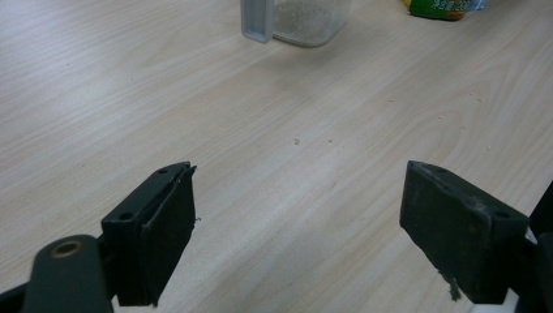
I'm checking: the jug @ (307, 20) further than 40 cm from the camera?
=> no
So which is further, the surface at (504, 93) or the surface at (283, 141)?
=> the surface at (504, 93)
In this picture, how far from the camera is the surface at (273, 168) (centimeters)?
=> 16 cm
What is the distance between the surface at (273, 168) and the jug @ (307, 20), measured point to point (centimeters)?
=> 16 cm
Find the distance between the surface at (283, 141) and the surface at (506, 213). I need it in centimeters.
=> 12 cm
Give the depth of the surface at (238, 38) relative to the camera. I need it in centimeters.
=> 23 cm
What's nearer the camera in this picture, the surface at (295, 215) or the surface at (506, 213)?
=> the surface at (506, 213)
